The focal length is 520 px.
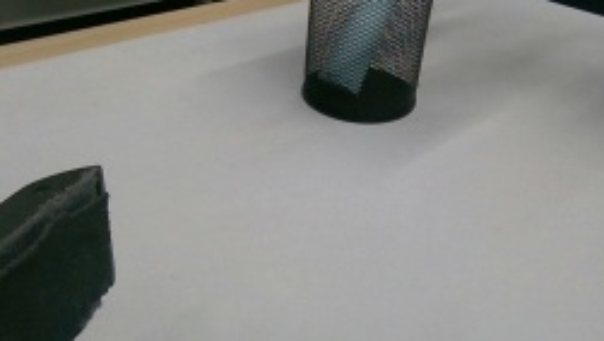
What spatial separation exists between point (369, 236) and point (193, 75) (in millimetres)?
206

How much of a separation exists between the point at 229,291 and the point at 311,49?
186 millimetres

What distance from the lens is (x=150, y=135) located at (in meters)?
0.323

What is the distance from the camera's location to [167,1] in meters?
1.937

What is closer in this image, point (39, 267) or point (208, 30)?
point (39, 267)

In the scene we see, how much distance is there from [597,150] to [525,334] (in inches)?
7.35

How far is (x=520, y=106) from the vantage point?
39.2 cm

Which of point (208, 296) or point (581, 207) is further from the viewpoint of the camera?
point (581, 207)

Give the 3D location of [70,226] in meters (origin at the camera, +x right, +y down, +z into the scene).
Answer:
(-0.034, 0.008, 0.079)

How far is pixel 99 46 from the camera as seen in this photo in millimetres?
430

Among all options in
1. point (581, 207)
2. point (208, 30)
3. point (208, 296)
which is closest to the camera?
point (208, 296)

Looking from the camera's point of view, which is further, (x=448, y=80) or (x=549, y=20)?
(x=549, y=20)

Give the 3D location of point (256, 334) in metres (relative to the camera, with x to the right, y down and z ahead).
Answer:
(-0.018, 0.065, 0.210)

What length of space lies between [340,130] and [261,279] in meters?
0.140

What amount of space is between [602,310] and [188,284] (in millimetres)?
184

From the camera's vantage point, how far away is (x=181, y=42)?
450 millimetres

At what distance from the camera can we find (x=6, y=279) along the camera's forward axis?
0.065m

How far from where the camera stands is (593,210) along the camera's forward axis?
0.957 ft

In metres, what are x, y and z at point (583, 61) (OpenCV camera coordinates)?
(0.265, -0.103, 0.478)

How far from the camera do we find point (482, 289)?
238 millimetres

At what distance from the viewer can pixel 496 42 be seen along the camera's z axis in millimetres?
505

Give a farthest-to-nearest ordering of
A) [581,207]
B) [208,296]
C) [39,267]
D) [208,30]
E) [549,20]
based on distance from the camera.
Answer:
[549,20], [208,30], [581,207], [208,296], [39,267]

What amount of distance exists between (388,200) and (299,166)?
5.6 centimetres
